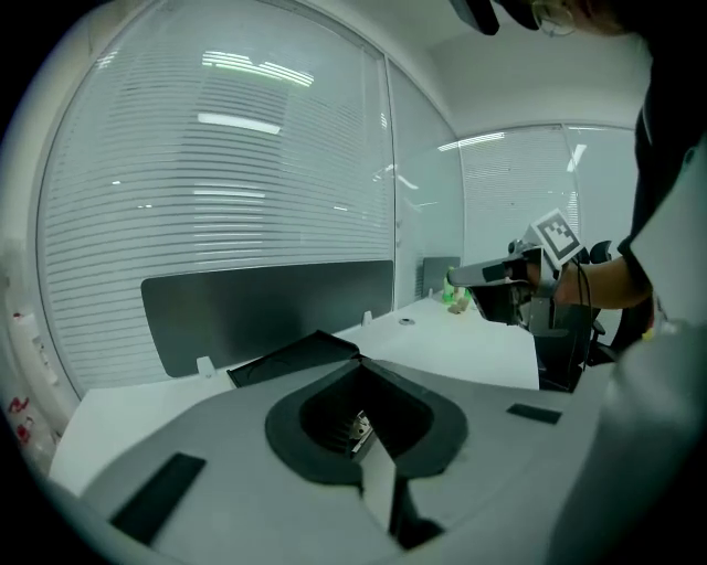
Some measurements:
camera to the dark screen at pixel (265, 309) distance pls
I need it in mm.
=> 386mm
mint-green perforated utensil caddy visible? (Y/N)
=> N
